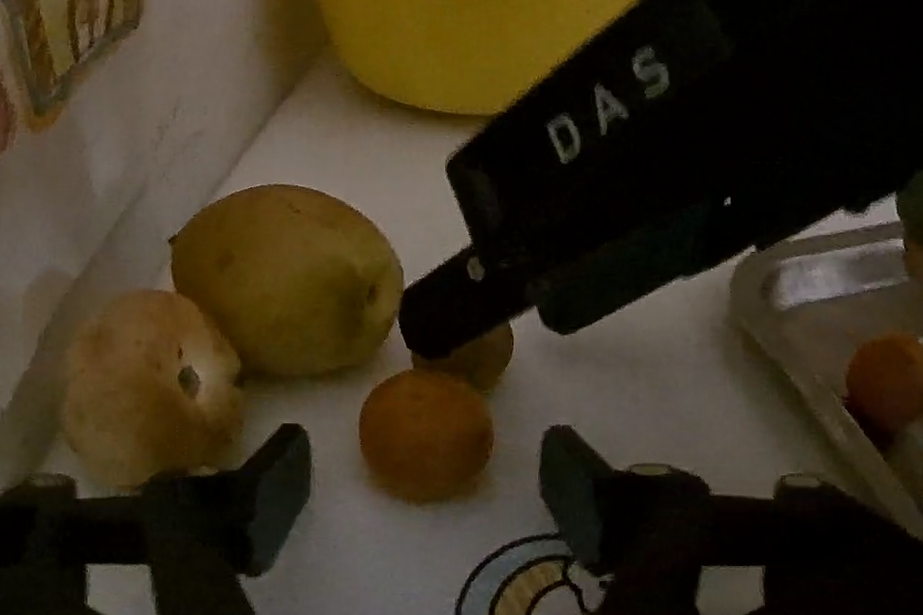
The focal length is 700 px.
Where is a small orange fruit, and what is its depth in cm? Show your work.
Location: (424, 433)
Edges: (358, 436), (494, 436)
Size in pixels = 494 - 358 = 136 px
Physical size ≈ 3.2 cm
Depth = focal length * physical size / size in pixels = 700 * 3.2 / 136 = 16.5 cm
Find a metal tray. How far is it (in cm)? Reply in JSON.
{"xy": [809, 283], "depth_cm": 22.9}
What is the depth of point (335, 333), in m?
0.179
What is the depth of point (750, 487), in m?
0.165
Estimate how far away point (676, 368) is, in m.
0.204
